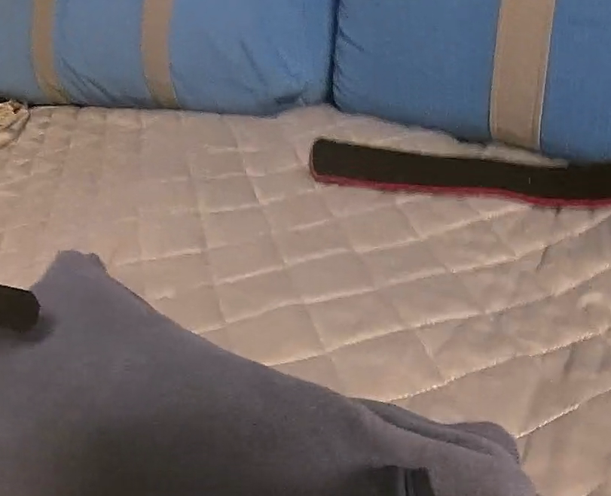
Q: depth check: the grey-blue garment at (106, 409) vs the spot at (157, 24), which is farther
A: The spot at (157, 24)
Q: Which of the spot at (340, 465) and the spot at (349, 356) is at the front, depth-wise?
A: The spot at (340, 465)
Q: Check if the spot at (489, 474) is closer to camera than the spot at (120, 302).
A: Yes
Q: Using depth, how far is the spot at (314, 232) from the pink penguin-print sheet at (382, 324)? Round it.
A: I don't see the pink penguin-print sheet anywhere in the frame.
